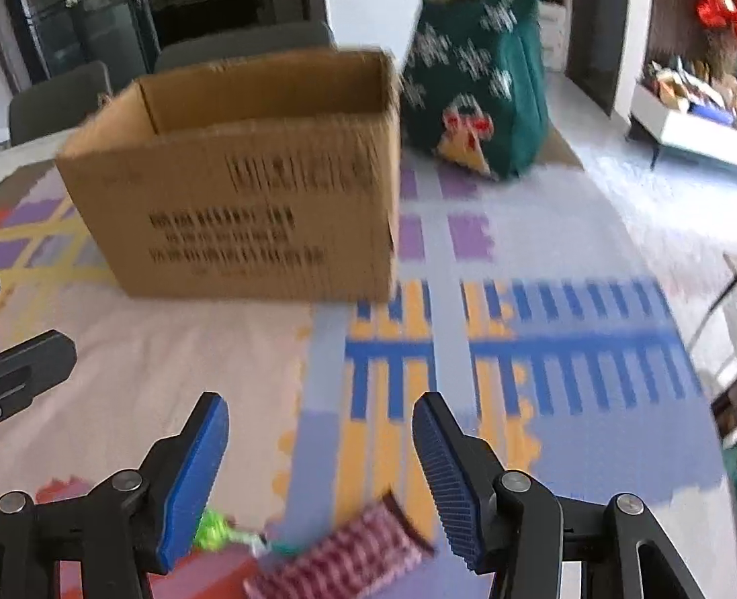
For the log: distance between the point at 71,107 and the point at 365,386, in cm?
98.3 centimeters

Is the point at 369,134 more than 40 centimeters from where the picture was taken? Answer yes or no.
no

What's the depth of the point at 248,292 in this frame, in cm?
30.1 centimeters

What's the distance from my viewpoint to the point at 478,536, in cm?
6.7 centimeters

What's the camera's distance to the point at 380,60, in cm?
28.7 centimeters

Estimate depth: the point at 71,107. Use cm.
72.2 centimeters

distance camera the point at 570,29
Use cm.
254.6 centimeters

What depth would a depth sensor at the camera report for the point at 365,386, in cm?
26.2 centimeters

